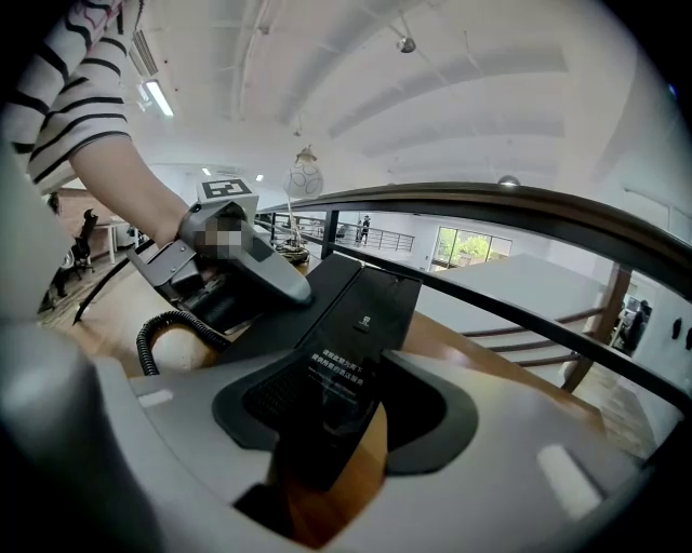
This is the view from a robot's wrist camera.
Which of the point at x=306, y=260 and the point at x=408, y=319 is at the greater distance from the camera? It would be the point at x=306, y=260.
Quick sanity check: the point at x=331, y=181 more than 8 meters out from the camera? No
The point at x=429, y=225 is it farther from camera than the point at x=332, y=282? Yes
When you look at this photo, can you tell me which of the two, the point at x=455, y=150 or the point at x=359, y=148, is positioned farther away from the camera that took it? Looks like the point at x=359, y=148.
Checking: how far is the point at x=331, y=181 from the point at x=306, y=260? My estimate is 6.09 meters.
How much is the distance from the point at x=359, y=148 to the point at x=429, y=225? About 4.56 meters, straight-line.
